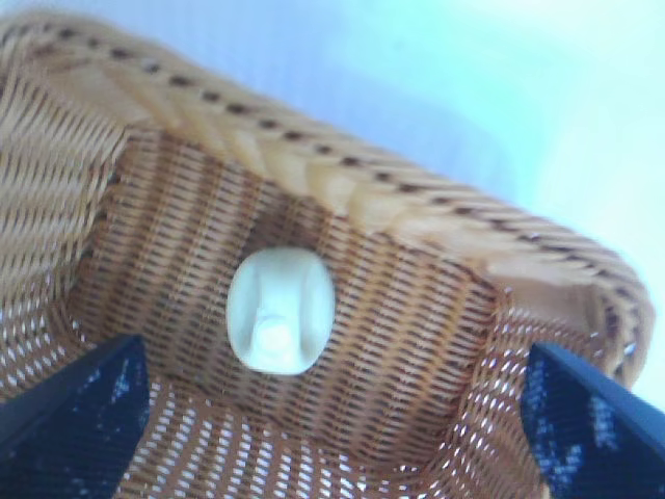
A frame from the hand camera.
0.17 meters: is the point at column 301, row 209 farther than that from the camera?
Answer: Yes.
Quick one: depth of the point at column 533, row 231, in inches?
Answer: Around 7.8 inches.
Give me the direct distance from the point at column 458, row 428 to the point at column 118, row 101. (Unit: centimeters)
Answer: Around 23.4 centimeters.
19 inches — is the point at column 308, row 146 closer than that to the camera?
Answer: Yes.
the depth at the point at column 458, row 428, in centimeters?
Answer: Around 28.5 centimeters.
